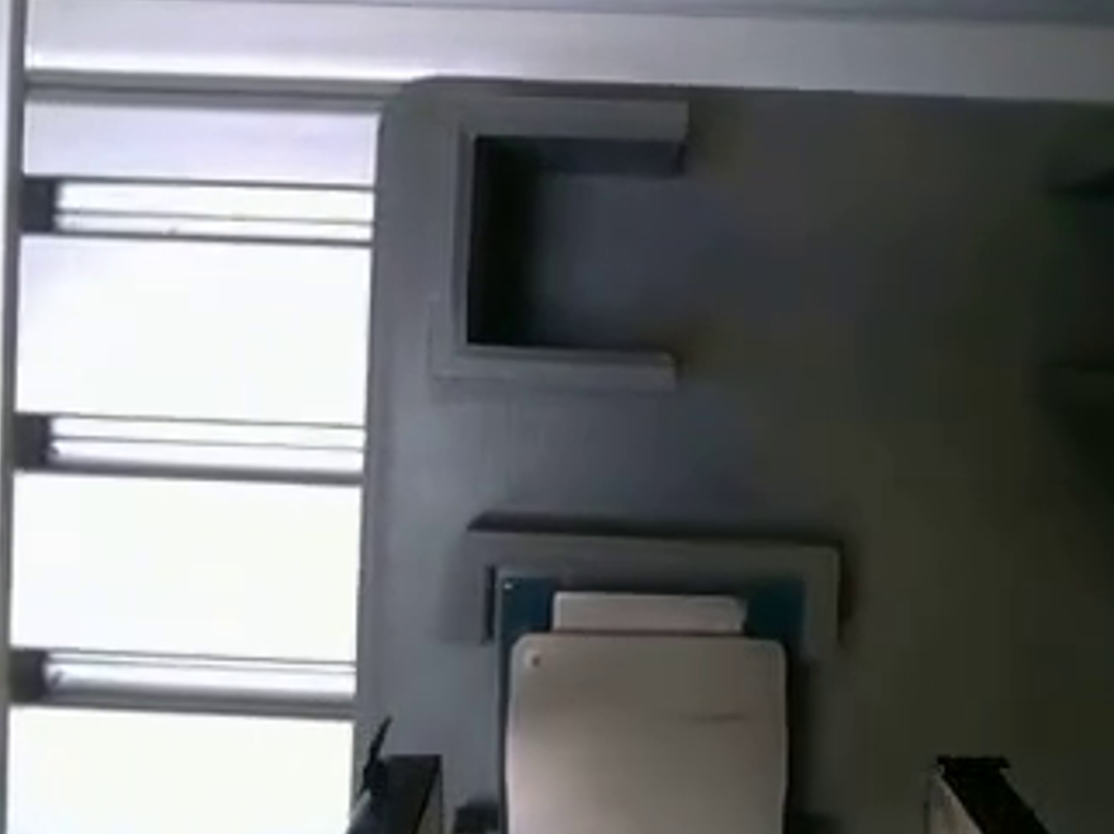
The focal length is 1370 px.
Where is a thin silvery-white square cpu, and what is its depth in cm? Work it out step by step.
Location: (641, 766)
Endpoints: (506, 757), (787, 757)
Span in pixels = 787 - 506 = 281 px
True span: about 4.2 cm
Distance = focal length * true span / span in pixels = 1370 * 4.2 / 281 = 20.5 cm
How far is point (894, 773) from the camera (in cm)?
22.0
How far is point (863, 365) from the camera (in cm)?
21.8
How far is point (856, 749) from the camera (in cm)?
22.0
